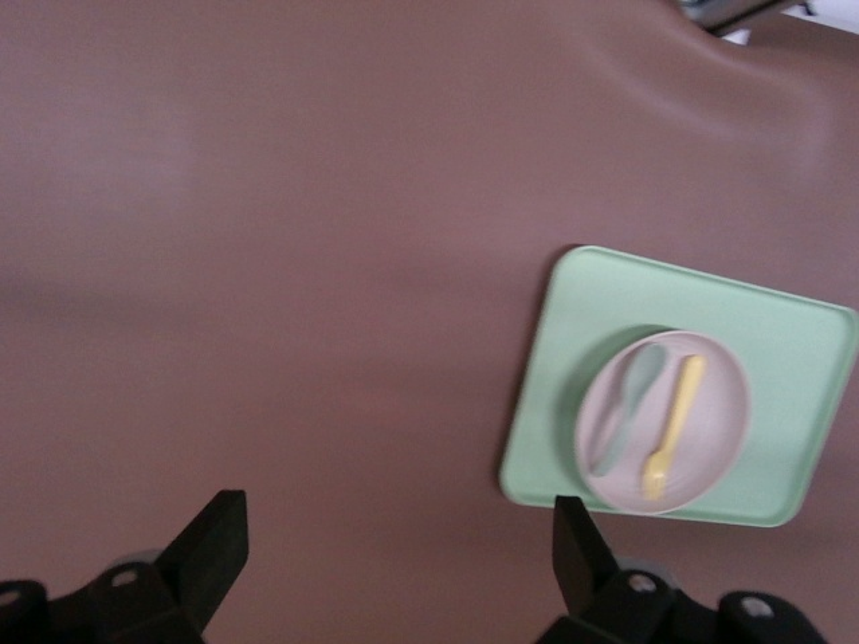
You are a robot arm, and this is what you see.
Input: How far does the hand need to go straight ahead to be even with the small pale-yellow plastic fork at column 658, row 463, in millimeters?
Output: 363 mm
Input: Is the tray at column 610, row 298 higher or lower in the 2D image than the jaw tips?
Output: higher
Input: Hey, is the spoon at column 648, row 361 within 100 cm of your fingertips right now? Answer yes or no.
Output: yes
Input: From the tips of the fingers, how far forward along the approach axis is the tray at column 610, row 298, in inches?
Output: 14 in
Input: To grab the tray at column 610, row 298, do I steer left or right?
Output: right
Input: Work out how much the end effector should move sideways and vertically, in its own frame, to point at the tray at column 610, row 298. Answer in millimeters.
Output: 183 mm to the right; 60 mm up
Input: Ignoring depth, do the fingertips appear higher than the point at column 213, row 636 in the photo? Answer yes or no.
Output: yes
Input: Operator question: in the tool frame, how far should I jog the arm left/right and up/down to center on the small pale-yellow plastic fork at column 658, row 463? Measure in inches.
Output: 10 in to the right; 4 in down
